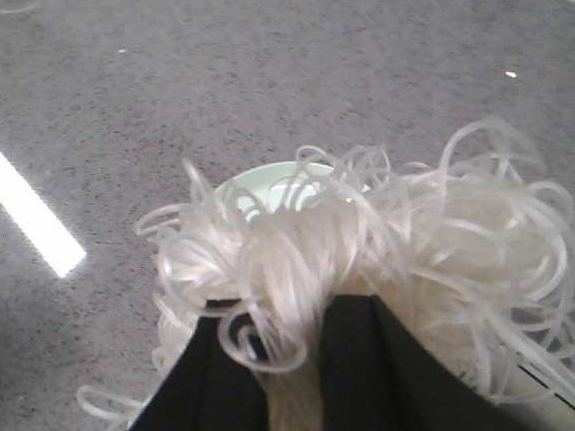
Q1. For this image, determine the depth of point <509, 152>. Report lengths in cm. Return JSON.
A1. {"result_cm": 39.9}

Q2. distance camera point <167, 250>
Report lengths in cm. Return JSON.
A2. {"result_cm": 13.6}

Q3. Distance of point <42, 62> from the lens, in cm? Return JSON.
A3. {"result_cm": 56.7}

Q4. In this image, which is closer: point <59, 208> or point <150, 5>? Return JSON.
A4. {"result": "point <59, 208>"}

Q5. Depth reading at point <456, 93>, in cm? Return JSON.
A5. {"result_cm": 43.8}

